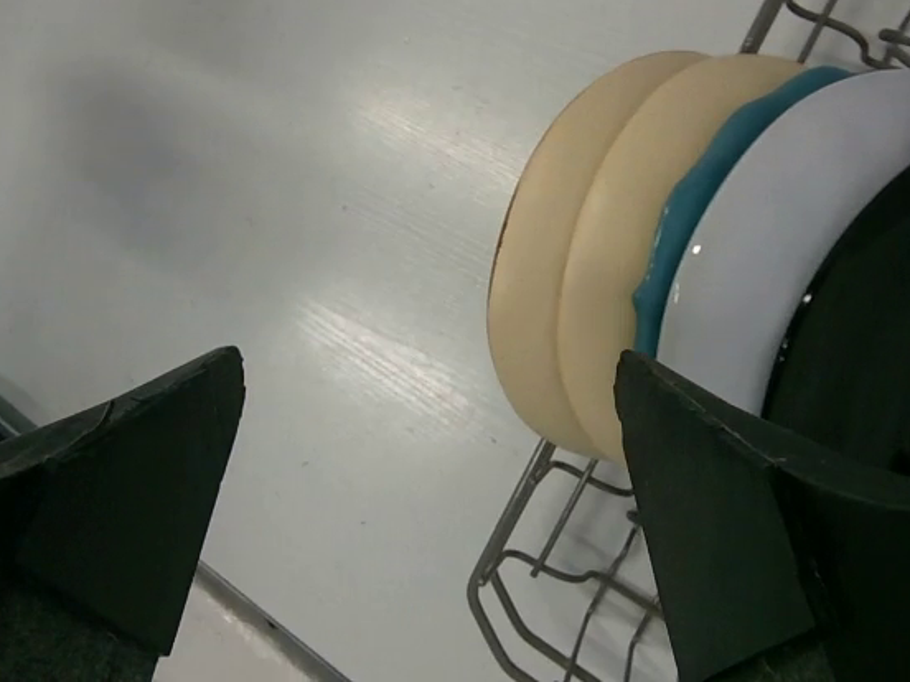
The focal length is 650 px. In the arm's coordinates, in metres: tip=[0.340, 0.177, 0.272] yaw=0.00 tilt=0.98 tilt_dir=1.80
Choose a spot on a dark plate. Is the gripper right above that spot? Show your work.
Dark plate: at (874, 336)
Where the gripper would land: (538, 348)
Error right in the picture: about 0.118 m
Error up in the picture: about 0.006 m
Picture right, in the arm's axes = (cos(yaw), sin(yaw)) = (cos(0.00), sin(0.00)) = (1.000, 0.000)
Picture up, in the arm's axes = (-sin(yaw), cos(yaw)) = (0.000, 1.000)
Move = error right * picture right + error up * picture up = 0.118 * (1.000, 0.000) + 0.006 * (0.000, 1.000) = (0.118, 0.006) m
Target = tip + move = (0.340, 0.177) + (0.118, 0.006) = (0.458, 0.183) m
Distance to move = sqrt(0.118^2 + 0.006^2) = 0.118 m
Lined up (within 0.02 m)? 0.118 >= 0.02, so no
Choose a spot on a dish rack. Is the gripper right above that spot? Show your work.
Dish rack: at (886, 48)
Where the gripper would land: (538, 348)
Error right in the picture: about 0.164 m
Error up in the picture: about 0.159 m
Picture right, in the arm's axes = (cos(yaw), sin(yaw)) = (cos(0.00), sin(0.00)) = (1.000, 0.000)
Picture up, in the arm's axes = (-sin(yaw), cos(yaw)) = (0.000, 1.000)
Move = error right * picture right + error up * picture up = 0.164 * (1.000, 0.000) + 0.159 * (0.000, 1.000) = (0.164, 0.159) m
Target = tip + move = (0.340, 0.177) + (0.164, 0.159) = (0.504, 0.336) m
Distance to move = sqrt(0.164^2 + 0.159^2) = 0.228 m
Lined up (within 0.02 m)? 0.228 >= 0.02, so no
